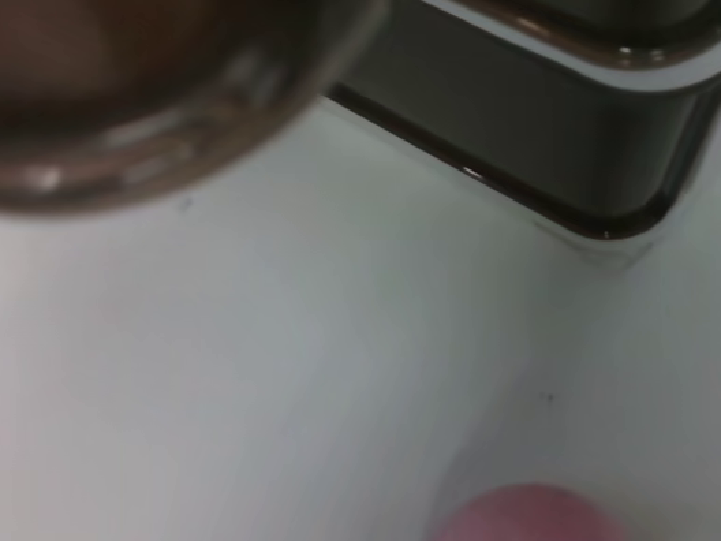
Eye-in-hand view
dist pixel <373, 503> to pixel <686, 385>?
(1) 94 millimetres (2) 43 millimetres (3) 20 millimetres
1
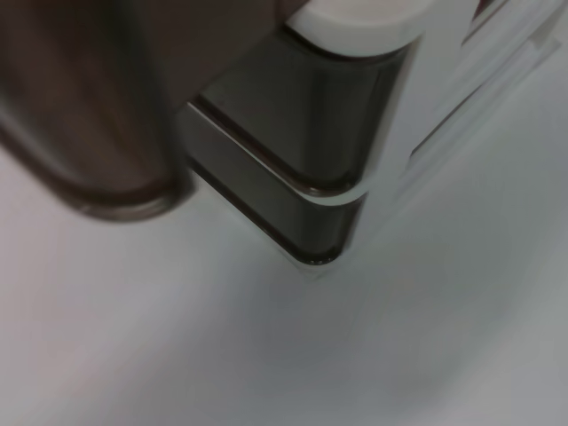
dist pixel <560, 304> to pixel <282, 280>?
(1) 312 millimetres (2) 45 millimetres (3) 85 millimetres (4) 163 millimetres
4
